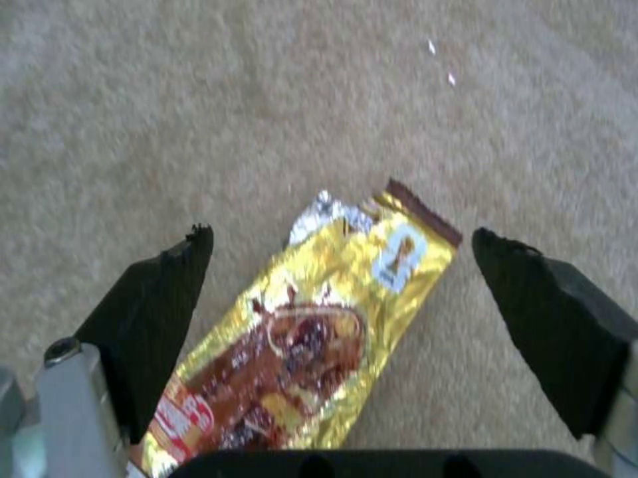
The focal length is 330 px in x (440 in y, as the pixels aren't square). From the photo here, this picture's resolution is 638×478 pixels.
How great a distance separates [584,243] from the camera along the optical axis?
23.1 cm

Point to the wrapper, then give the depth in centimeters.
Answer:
[312, 319], 16.0 centimeters

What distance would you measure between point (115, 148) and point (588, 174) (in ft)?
1.113

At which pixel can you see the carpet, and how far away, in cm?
[132, 99], 19.7 cm

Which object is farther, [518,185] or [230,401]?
[518,185]

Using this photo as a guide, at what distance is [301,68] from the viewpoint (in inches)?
9.21

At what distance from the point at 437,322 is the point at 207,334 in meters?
0.126

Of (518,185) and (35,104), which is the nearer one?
(35,104)

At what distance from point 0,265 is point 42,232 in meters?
0.019

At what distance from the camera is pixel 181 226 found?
0.576 ft

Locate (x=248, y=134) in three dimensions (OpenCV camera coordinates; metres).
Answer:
(-0.045, -0.051, 0.205)

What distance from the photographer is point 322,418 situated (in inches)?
5.65

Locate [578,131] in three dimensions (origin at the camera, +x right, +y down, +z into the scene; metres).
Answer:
(0.221, -0.071, 0.274)

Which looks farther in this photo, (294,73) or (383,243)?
(294,73)

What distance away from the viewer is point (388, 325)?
161 mm

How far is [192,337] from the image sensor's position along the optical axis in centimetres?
15.8

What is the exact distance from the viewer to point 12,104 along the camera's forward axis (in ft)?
0.590

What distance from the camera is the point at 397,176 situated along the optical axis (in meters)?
0.217

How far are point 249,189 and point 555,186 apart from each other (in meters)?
0.228
